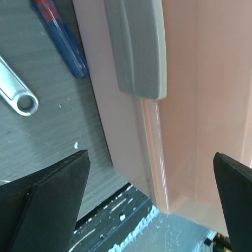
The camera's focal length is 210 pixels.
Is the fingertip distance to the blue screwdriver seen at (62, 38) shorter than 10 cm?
nope
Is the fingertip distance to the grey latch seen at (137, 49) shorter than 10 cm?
yep
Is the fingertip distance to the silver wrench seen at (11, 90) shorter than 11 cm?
nope
